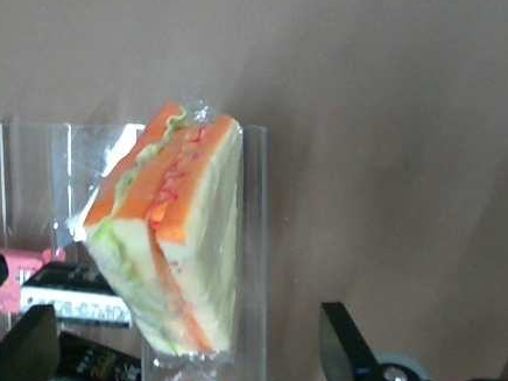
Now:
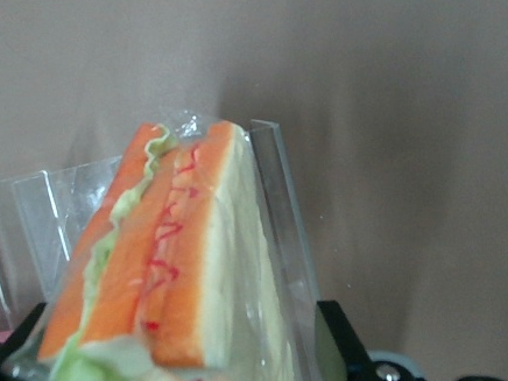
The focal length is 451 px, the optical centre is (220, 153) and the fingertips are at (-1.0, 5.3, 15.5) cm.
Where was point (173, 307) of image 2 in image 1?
[172, 212]
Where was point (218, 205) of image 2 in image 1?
[211, 166]
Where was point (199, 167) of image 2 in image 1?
[203, 141]
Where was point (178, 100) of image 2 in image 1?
[192, 92]
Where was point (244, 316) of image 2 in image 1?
[211, 245]
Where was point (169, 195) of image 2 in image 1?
[178, 155]
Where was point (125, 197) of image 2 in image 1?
[147, 149]
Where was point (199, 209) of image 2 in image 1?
[198, 165]
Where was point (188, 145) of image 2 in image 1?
[197, 126]
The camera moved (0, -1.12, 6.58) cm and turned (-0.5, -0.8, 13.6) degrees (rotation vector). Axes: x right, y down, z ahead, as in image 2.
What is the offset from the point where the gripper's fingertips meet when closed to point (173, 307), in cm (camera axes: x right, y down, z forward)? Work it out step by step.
Same point in image 1: (172, 212)
Lens distortion: small
Without the rotation = (172, 212) rotated by (0.5, 0.8, -13.6) degrees = (193, 217)
Shift in y = 217 − 307 = -90 px
Pixels from centre = 217 − 153 = 64 px
Depth = (focal length × move down − pixels from centre × move ahead) / shift = (451 × (-1.12) − 64 × 6.58) / (-90) = (-505.12 − 421.12) / (-90) = -926.24 / (-90) = 10.3 cm
Right of the camera = (x − centre x) × depth / focal length = (173 − 220) × 10.3 / 451 = -1.1 cm
Down from the camera = (y − centre y) × depth / focal length = (307 − 153) × 10.3 / 451 = 3.5 cm
From the fingertips = (right, down, depth) − fingertips = (-1.1, 3.5, 10.3) − (-1.0, 5.3, 15.5) = (-0.1, -1.8, -5.2) cm
Between the fingers? no
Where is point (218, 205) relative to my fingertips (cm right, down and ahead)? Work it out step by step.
Same point in image 1: (211, 166)
Lens distortion: small
Without the rotation = (211, 166) rotated by (0.5, 0.8, -13.6) degrees = (220, 163)
Shift in y = 163 − 205 = -42 px
Pixels from centre = 163 − 153 = 10 px
Depth = (focal length × move down − pixels from centre × move ahead) / shift = (451 × (-1.12) − 10 × 6.58) / (-42) = (-505.12 − 65.8) / (-42) = -570.92 / (-42) = 13.6 cm
Right of the camera = (x − centre x) × depth / focal length = (218 − 220) × 13.6 / 451 = -0.1 cm
Down from the camera = (y − centre y) × depth / focal length = (205 − 153) × 13.6 / 451 = 1.6 cm
From the fingertips = (right, down, depth) − fingertips = (-0.1, 1.6, 13.6) − (-1.0, 5.3, 15.5) = (0.9, -3.7, -1.9) cm
Between the fingers? no
